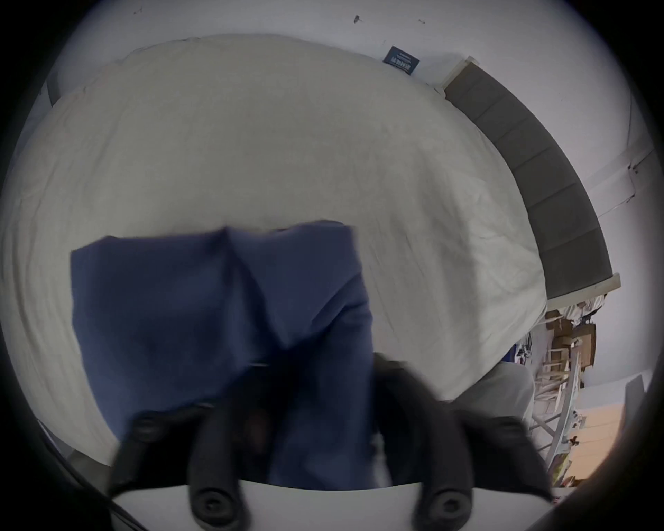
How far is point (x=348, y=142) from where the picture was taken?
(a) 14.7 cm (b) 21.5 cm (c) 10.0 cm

b

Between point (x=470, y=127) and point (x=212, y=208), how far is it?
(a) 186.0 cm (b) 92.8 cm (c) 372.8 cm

b

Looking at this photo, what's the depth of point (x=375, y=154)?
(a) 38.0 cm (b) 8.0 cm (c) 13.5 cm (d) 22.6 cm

d

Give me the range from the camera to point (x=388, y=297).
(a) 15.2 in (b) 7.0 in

b

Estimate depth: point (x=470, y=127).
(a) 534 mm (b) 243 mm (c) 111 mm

a

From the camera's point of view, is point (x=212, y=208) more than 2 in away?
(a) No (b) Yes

b

